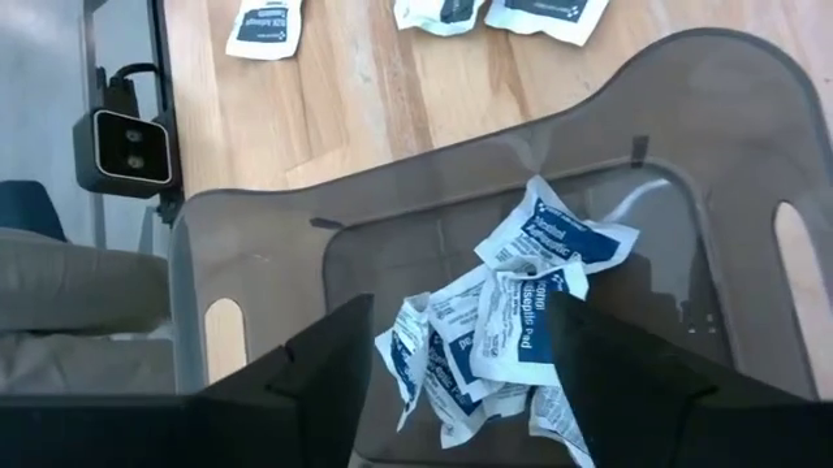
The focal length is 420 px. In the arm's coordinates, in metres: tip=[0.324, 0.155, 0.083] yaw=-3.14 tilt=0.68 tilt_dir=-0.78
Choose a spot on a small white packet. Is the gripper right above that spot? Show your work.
Small white packet: at (264, 37)
Going straight down, the gripper lands at: (522, 300)
Gap right in the image ≈ -0.155 m
Gap up in the image ≈ 0.154 m
Image right, in the arm's axes = (cos(yaw), sin(yaw)) = (cos(-3.14), sin(-3.14)) = (-1.000, -0.002)
Image up, in the arm's axes = (-sin(yaw), cos(yaw)) = (0.002, -1.000)
Move = gap right × image right + gap up × image up = -0.155 × (-1.000, -0.002) + 0.154 × (0.002, -1.000) = (0.155, -0.154) m
Target = tip + move = (0.324, 0.155) + (0.155, -0.154) = (0.479, 0.001) m
Distance to move = √(0.155² + (-0.154)²) = 0.218 m
Lined up (within 0.02 m)? 0.218 ≥ 0.02, so no
